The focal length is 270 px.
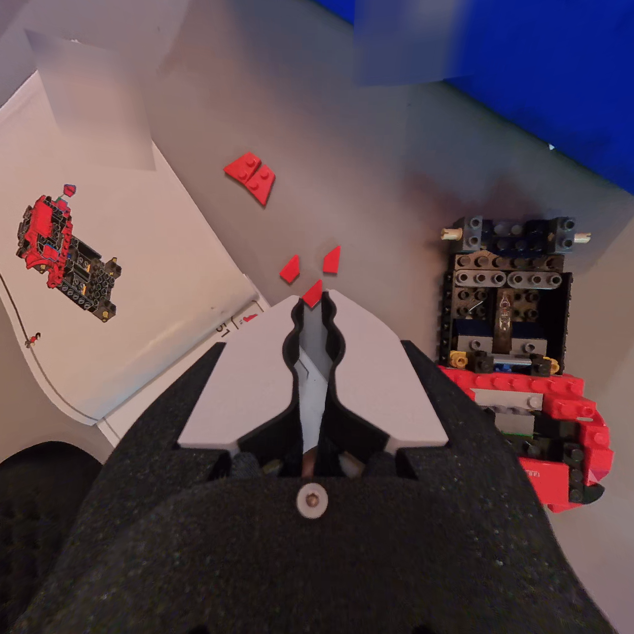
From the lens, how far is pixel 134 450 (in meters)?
0.06

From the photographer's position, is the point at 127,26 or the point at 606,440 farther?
the point at 127,26

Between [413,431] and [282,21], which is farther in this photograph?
[282,21]

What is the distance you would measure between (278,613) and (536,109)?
7.19 inches

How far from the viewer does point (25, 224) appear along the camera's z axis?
16.0 centimetres

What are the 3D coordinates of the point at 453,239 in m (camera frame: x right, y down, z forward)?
(0.065, -0.037, 0.127)

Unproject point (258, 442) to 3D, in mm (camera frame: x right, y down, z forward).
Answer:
(-15, 31, 66)

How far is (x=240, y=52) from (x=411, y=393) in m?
0.20

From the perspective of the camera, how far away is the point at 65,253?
155mm

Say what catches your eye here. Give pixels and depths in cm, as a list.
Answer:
- grey desk (377,171): 14.2 cm

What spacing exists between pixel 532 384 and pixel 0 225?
30.7 cm

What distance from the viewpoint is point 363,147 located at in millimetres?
143

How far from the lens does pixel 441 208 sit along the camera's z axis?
0.14m

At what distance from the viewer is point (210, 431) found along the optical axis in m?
0.07

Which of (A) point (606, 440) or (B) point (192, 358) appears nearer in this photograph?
(A) point (606, 440)

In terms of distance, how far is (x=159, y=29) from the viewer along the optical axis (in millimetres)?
153

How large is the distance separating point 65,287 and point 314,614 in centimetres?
19.3

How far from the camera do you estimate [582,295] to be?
0.13m
